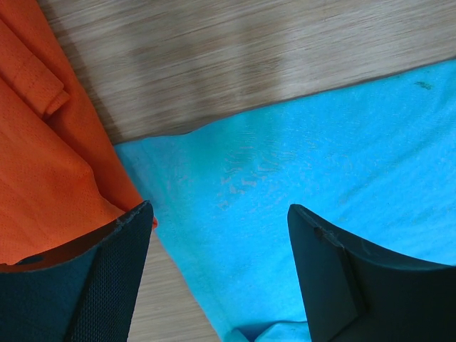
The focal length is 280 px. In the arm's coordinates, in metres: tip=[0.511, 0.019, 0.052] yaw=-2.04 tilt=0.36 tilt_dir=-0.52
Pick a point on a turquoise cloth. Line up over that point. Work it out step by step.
Turquoise cloth: pixel (363, 153)
Where the gripper would land: (221, 173)
Error right in the image ≈ 0.088 m
Error up in the image ≈ 0.014 m
Image right, in the arm's axes = (cos(yaw), sin(yaw)) = (cos(-2.04), sin(-2.04)) = (-0.452, -0.892)
Image up, in the arm's axes = (-sin(yaw), cos(yaw)) = (0.892, -0.452)
Move = error right * image right + error up * image up = 0.088 * (-0.452, -0.892) + 0.014 * (0.892, -0.452) = (-0.027, -0.085) m
New position = tip + move = (0.511, 0.019) + (-0.027, -0.085) = (0.484, -0.066) m
Distance to move = sqrt((-0.027)^2 + (-0.085)^2) = 0.089 m
Lined up already (within 0.02 m)? 0.089 >= 0.02, so no
